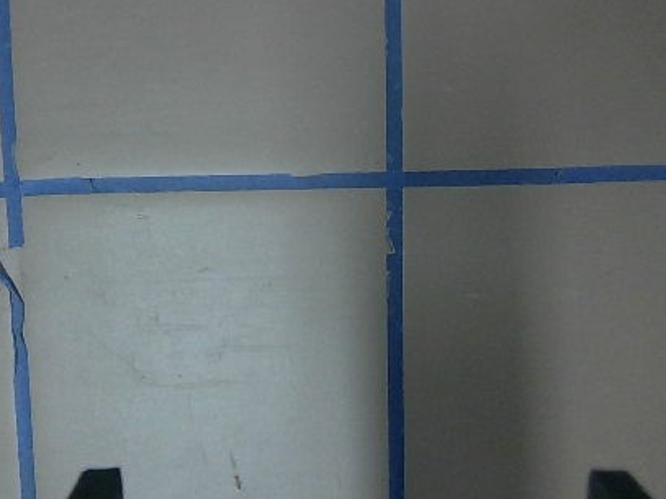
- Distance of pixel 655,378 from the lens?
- ~19.4 in
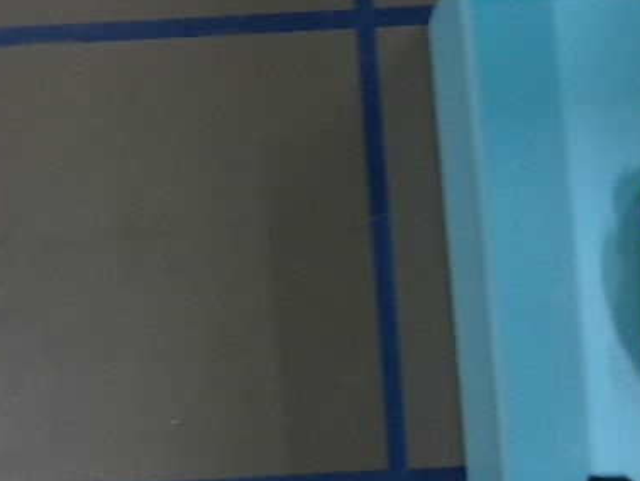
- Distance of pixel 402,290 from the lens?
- ~16.1 in
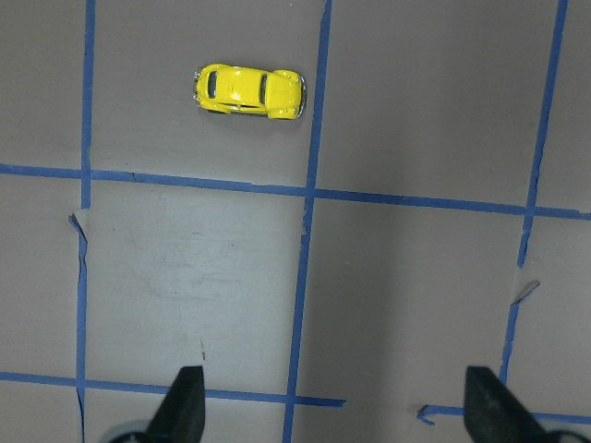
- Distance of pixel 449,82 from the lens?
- ~17.7 in
